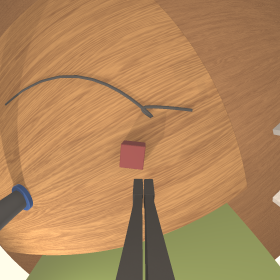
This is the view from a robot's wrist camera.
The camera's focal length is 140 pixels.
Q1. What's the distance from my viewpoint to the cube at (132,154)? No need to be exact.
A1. The cube at (132,154) sits about 24 cm away.

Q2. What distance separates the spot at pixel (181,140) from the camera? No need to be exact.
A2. 28 cm.

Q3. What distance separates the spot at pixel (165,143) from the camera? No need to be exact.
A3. It's roughly 28 cm from the lens.

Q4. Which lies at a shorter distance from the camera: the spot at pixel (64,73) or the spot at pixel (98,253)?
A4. That's the spot at pixel (64,73).

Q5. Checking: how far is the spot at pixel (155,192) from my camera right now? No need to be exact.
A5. About 30 cm.

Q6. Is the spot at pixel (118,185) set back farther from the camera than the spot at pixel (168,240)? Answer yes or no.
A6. No.

